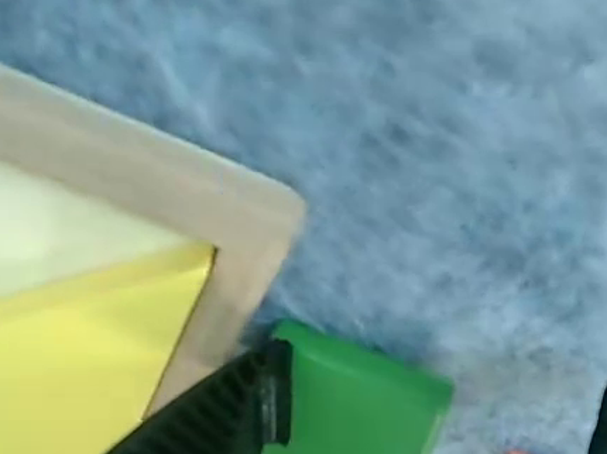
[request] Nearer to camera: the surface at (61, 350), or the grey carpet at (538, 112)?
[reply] The grey carpet at (538, 112).
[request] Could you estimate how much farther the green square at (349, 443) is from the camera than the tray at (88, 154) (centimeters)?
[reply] 2.8 cm.
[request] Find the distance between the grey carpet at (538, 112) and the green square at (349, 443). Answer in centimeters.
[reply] 7.1 cm.
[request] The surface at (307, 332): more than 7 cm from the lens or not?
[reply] Yes.
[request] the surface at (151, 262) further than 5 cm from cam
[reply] Yes.
